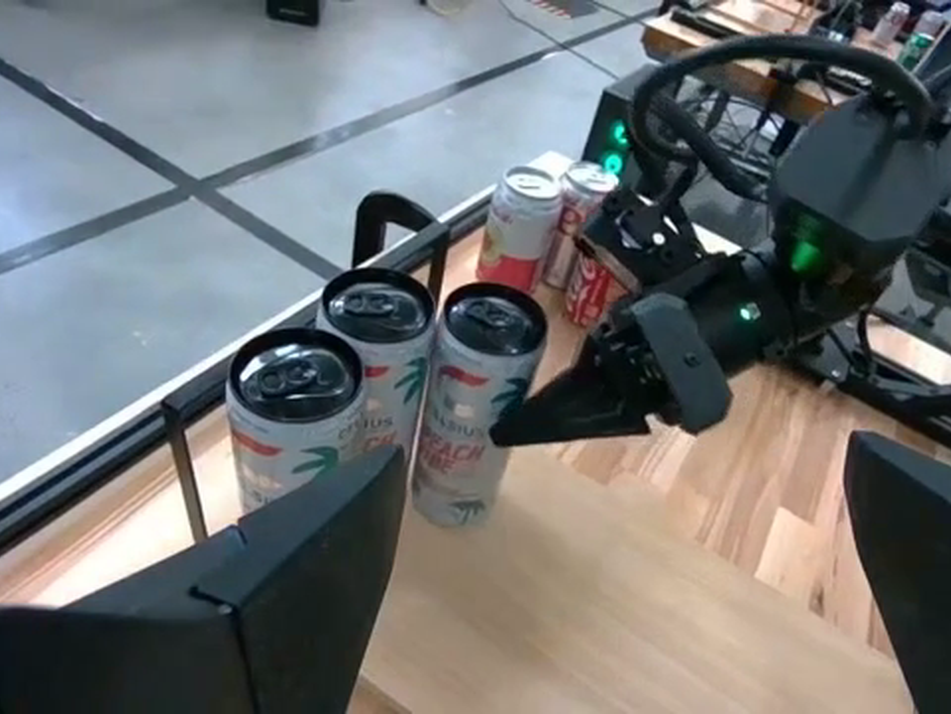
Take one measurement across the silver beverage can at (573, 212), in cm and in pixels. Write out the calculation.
Physical size ≈ 12.0 cm
Opposite edges: (543, 270), (598, 164)
Size in pixels = √((598 − 543)² + (270 − 164)²) = 119 px
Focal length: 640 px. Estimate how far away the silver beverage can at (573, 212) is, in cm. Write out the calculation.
Depth = focal length × physical size ÷ size in pixels = 640 × 12.0 ÷ 119 = 64.5 cm
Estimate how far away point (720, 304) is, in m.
0.320
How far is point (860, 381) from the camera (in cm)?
69.0
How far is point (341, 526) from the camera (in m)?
0.079
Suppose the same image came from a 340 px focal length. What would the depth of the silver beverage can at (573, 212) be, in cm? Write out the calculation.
Depth = focal length × physical size ÷ size in pixels = 340 × 12.0 ÷ 119 = 34.3 cm
